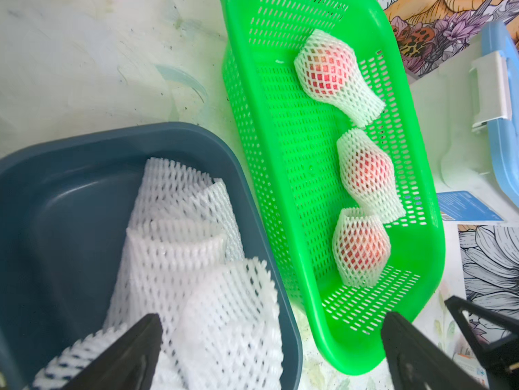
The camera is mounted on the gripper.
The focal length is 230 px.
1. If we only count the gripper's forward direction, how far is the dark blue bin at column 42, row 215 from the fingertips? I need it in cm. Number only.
8.5
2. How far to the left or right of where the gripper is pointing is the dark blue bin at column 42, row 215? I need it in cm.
left by 17.2
